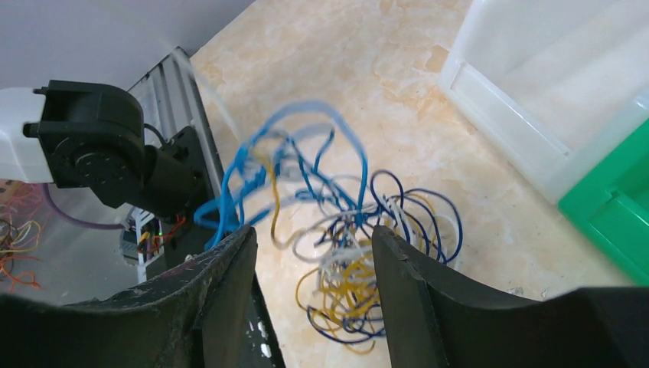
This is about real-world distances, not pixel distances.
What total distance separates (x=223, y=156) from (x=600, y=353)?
380mm

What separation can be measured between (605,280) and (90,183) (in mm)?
364

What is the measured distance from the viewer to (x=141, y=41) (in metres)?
0.52

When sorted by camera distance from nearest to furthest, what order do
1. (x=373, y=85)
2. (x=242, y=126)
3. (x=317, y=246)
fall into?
(x=317, y=246), (x=373, y=85), (x=242, y=126)

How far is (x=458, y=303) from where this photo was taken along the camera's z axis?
0.205 ft

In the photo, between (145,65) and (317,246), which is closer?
(317,246)

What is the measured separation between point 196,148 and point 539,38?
355 millimetres

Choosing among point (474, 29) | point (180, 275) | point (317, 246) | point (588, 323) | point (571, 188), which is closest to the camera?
point (588, 323)

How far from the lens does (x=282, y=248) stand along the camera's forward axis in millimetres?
291

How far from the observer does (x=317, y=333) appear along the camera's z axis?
245 mm

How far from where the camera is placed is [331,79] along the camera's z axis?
1.149 feet

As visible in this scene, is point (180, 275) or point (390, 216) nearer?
point (180, 275)

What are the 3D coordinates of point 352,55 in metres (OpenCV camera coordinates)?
(0.029, -0.139, 0.351)

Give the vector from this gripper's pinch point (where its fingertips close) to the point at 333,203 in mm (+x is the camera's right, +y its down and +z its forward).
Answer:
(11, -6, 137)

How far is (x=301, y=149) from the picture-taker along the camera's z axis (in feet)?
1.08

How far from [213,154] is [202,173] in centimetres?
3.1

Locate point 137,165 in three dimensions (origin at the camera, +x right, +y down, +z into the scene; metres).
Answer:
(-0.162, -0.018, 0.284)

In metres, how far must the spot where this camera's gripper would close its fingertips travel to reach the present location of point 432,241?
0.12

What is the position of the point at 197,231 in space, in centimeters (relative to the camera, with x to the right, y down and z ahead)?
(-12.9, 4.6, 33.6)

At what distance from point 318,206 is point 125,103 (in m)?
0.19

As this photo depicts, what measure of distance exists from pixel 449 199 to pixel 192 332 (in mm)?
208

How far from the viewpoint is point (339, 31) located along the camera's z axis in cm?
37.7

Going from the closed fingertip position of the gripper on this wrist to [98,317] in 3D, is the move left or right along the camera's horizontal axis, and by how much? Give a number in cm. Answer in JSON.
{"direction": "left", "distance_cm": 2.5}

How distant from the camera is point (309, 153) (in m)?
0.32

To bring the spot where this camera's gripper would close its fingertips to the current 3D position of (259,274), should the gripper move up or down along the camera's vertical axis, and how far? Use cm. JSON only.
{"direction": "down", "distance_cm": 5.7}

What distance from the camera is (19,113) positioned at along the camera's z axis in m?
0.24

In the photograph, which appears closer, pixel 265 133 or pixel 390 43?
pixel 390 43
